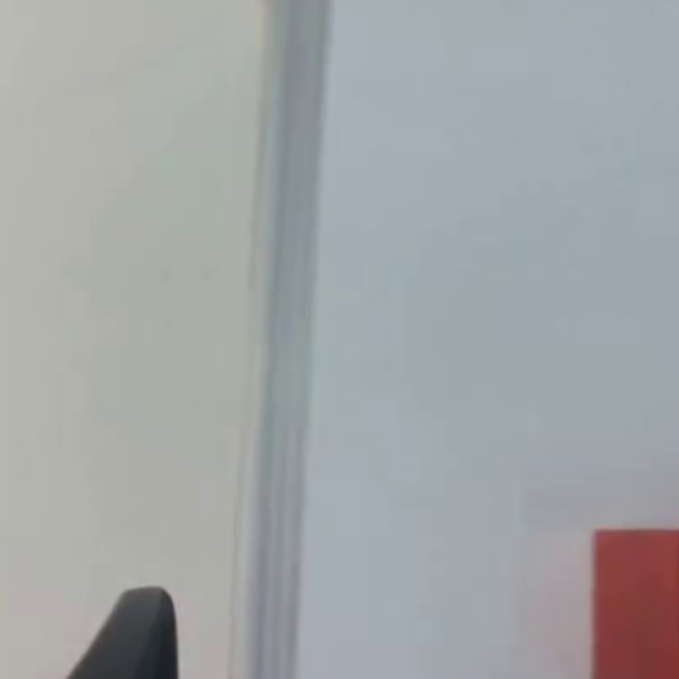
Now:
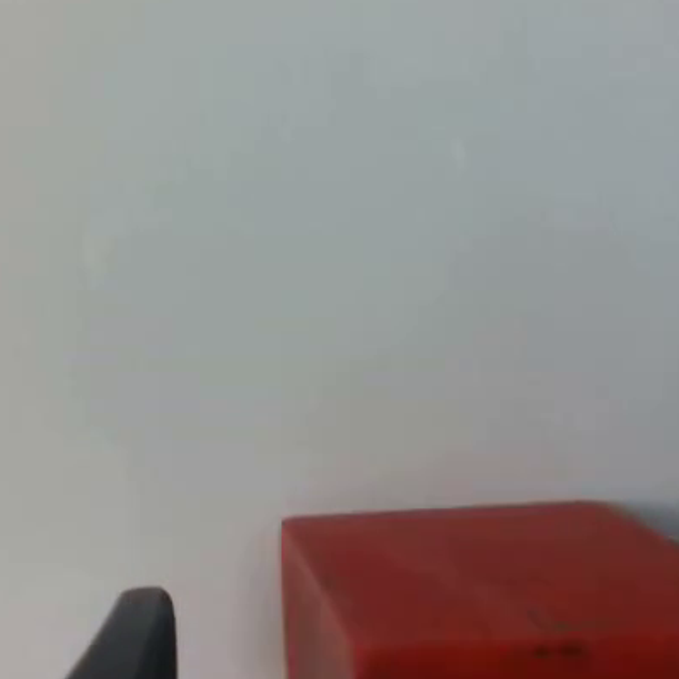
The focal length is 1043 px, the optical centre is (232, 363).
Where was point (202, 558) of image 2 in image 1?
[557, 574]
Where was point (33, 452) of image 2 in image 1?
[466, 504]
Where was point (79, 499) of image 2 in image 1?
[490, 532]
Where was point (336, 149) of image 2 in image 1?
[627, 357]
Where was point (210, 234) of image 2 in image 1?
[561, 396]
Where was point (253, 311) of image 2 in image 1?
[584, 438]
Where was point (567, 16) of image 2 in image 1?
out of view
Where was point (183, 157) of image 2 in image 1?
[547, 355]
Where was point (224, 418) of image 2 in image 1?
[569, 495]
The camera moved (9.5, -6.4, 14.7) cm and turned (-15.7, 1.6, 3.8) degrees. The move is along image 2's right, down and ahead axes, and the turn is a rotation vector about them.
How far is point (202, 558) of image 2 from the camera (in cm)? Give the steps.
In image 1: (557, 574)
Lens distortion: small
With the camera's turn undone = (557, 574) rotated by (15.7, -1.6, -3.8) degrees = (524, 264)
Shift in x = 524 - 202 = 322 px
Pixels from centre = 524 - 232 = 292 px
Depth = (focal length · move right - pixels from centre · move ahead) / shift = (1043 · 9.5 - 292 · 14.7) / 322 = (9908.5 - 4292.4) / 322 = 5616.1 / 322 = 17.4 cm
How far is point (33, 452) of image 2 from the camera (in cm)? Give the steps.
In image 1: (466, 504)
Lens distortion: small
With the camera's turn undone = (466, 504) rotated by (15.7, -1.6, -3.8) degrees = (435, 202)
Shift in x = 435 - 33 = 402 px
Pixels from centre = 435 - 232 = 203 px
Depth = (focal length · move right - pixels from centre · move ahead) / shift = (1043 · 9.5 - 203 · 14.7) / 402 = (9908.5 - 2984.1) / 402 = 6924.4 / 402 = 17.2 cm
